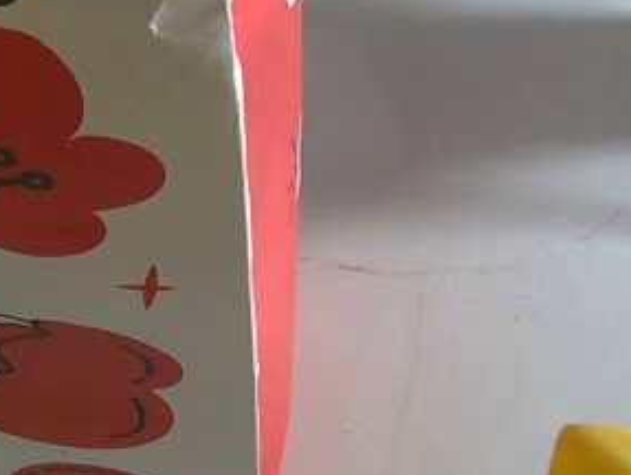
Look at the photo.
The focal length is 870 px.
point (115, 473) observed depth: 19.8 centimetres
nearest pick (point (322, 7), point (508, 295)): Point (508, 295)
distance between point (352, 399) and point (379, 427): 1.2 centimetres
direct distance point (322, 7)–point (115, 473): 25.6 centimetres
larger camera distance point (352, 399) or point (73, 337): Point (352, 399)
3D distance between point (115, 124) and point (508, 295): 24.9 centimetres
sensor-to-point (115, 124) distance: 9.2 centimetres
